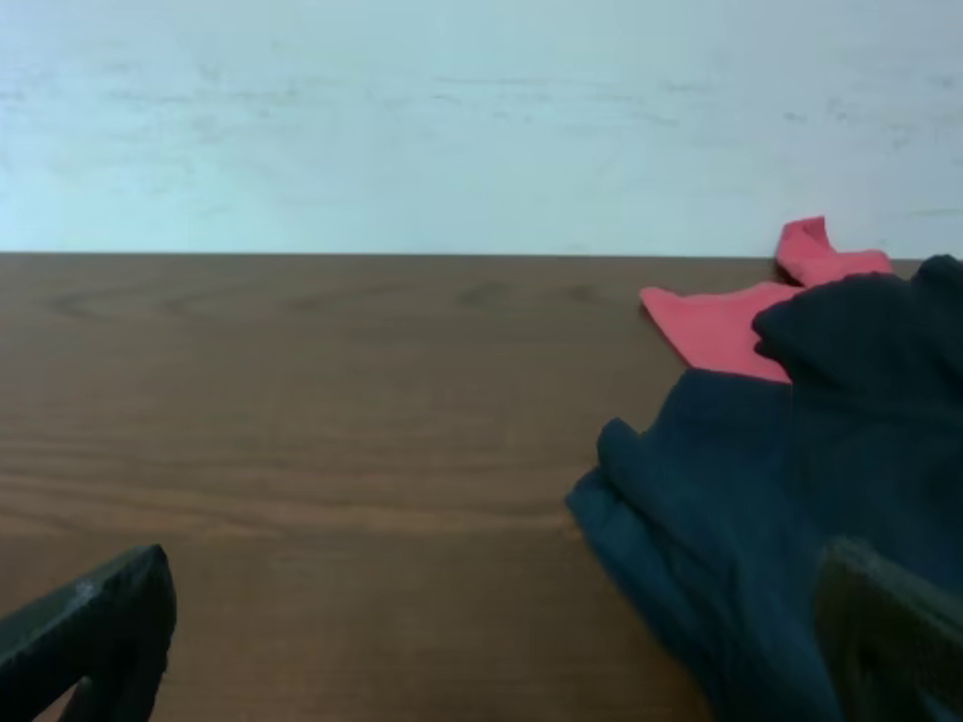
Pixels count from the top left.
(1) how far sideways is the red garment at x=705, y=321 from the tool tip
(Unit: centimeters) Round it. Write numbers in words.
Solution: Right: seventeen centimetres
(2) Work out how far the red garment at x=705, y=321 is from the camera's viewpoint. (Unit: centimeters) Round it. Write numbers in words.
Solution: Fifty centimetres
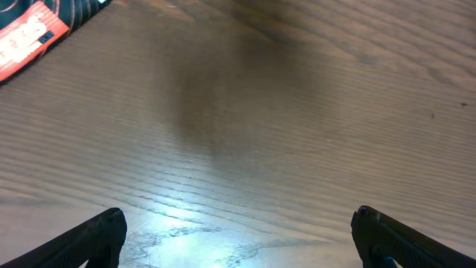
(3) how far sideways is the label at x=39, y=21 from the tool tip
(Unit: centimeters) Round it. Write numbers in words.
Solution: Left: sixteen centimetres
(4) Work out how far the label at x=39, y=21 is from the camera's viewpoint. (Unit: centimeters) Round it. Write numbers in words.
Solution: Nineteen centimetres
